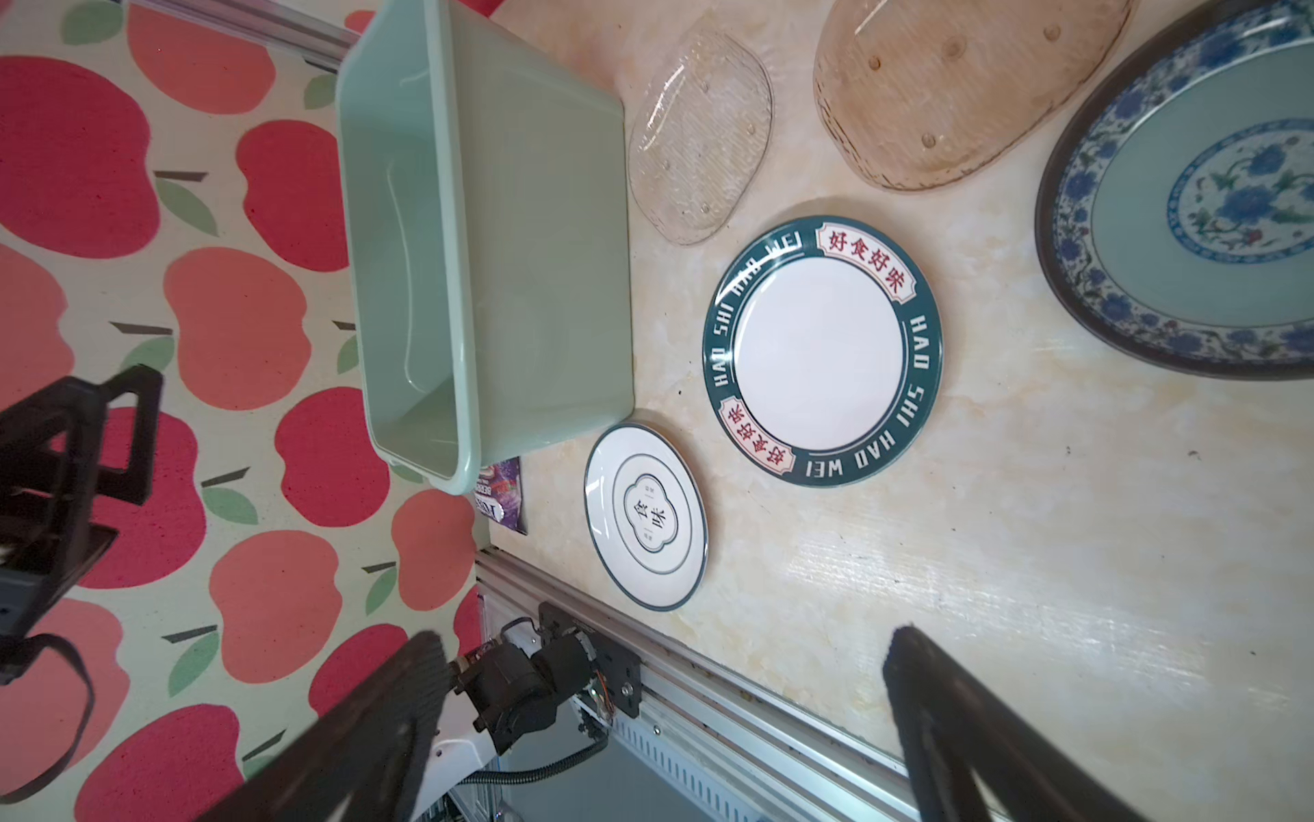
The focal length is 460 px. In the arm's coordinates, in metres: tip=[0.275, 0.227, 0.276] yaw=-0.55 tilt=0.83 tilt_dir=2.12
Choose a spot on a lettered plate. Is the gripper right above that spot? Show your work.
Lettered plate: at (823, 352)
Where the gripper would land: (957, 437)
Offset right in the image ~ -0.088 m
Offset up in the image ~ 0.047 m
Image right, in the arm's axes = (cos(yaw), sin(yaw)) = (cos(-0.55), sin(-0.55)) = (0.853, -0.523)
Image up, in the arm's axes = (-sin(yaw), cos(yaw)) = (0.523, 0.853)
Move = offset right * image right + offset up * image up = -0.088 * (0.853, -0.523) + 0.047 * (0.523, 0.853) = (-0.050, 0.086) m
Target = tip + move = (0.275, 0.227) + (-0.050, 0.086) = (0.225, 0.313) m
Distance to move = sqrt((-0.050)**2 + 0.086**2) = 0.099 m
Lined up (within 0.02 m)? 0.099 >= 0.02, so no
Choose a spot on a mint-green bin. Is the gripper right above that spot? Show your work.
Mint-green bin: at (481, 141)
Where the gripper would land: (957, 437)
Offset right in the image ~ -0.278 m
Offset up in the image ~ 0.189 m
Image right, in the arm's axes = (cos(yaw), sin(yaw)) = (cos(-0.55), sin(-0.55)) = (0.853, -0.523)
Image up, in the arm's axes = (-sin(yaw), cos(yaw)) = (0.523, 0.853)
Move = offset right * image right + offset up * image up = -0.278 * (0.853, -0.523) + 0.189 * (0.523, 0.853) = (-0.138, 0.307) m
Target = tip + move = (0.275, 0.227) + (-0.138, 0.307) = (0.137, 0.534) m
Distance to move = sqrt((-0.138)**2 + 0.307**2) = 0.337 m
Lined up (within 0.02 m)? 0.337 >= 0.02, so no
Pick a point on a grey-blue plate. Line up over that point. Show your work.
Grey-blue plate: at (1174, 207)
Where the gripper would land: (957, 437)
Offset right in the image ~ 0.081 m
Offset up in the image ~ 0.117 m
Image right, in the arm's axes = (cos(yaw), sin(yaw)) = (cos(-0.55), sin(-0.55)) = (0.853, -0.523)
Image up, in the arm's axes = (-sin(yaw), cos(yaw)) = (0.523, 0.853)
Move = offset right * image right + offset up * image up = 0.081 * (0.853, -0.523) + 0.117 * (0.523, 0.853) = (0.130, 0.057) m
Target = tip + move = (0.275, 0.227) + (0.130, 0.057) = (0.405, 0.284) m
Distance to move = sqrt(0.130**2 + 0.057**2) = 0.142 m
Lined up before moving (within 0.02 m)? 0.142 >= 0.02, so no
